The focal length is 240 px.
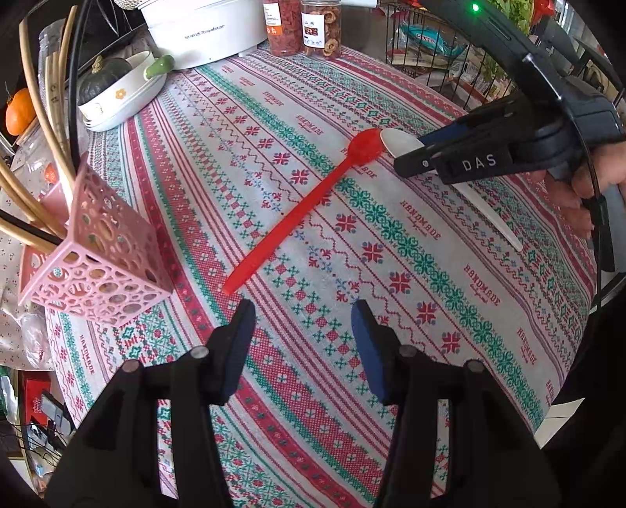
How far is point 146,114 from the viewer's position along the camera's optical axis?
0.875 ft

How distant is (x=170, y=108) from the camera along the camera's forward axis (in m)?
0.263

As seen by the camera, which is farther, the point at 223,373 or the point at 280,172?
the point at 280,172

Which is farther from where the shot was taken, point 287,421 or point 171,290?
point 171,290

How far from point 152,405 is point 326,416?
105 millimetres

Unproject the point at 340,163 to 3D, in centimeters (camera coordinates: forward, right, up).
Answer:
(19.4, 3.3, 7.0)

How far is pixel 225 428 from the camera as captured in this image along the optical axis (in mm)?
119

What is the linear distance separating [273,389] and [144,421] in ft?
0.318

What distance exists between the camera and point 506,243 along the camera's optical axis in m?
0.148

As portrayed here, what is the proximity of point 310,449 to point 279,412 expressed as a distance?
0.111ft

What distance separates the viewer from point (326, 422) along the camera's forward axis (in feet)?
0.389

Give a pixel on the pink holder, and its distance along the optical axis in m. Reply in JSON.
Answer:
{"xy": [97, 274], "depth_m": 0.098}

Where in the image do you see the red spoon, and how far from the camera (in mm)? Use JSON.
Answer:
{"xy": [297, 218], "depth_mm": 176}

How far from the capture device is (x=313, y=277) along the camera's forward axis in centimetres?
15.8

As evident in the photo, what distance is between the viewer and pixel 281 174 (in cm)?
19.6

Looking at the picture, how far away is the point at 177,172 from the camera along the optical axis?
0.208 m

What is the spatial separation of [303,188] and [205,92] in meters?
0.235

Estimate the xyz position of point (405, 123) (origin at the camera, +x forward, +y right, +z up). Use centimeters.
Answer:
(21.3, 10.9, 12.9)

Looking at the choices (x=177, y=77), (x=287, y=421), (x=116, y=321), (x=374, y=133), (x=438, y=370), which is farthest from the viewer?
(x=177, y=77)
